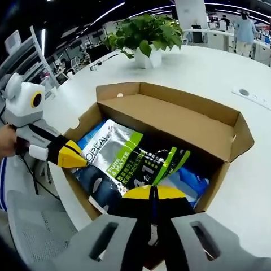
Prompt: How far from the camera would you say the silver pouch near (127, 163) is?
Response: 157 millimetres.

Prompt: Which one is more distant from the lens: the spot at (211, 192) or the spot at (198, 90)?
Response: The spot at (198, 90).

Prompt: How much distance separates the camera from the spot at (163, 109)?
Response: 246 millimetres.

